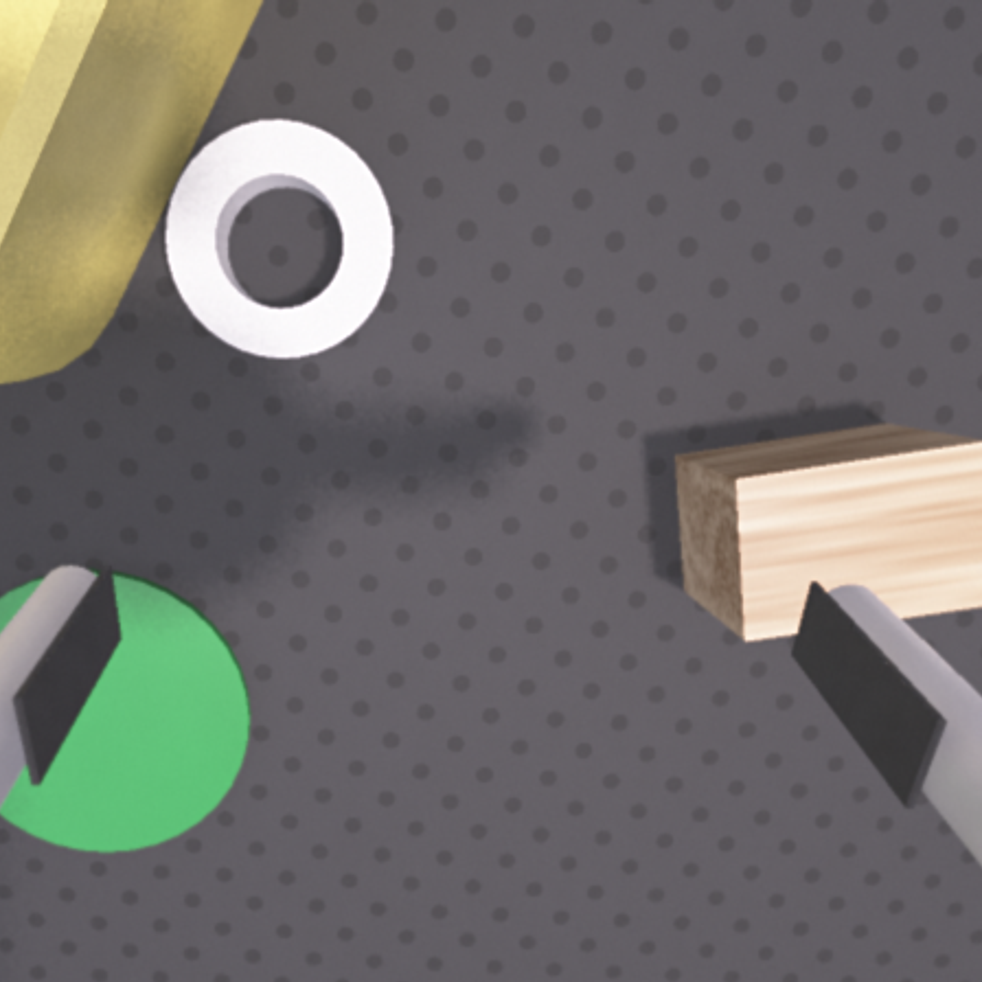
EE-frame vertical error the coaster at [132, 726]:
94 millimeters down
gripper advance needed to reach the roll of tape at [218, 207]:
104 millimeters
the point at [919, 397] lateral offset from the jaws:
138 millimeters to the right
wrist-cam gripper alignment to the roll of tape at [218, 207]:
54 millimeters to the left, then 50 millimeters up
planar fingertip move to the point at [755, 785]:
104 millimeters to the right, then 120 millimeters down
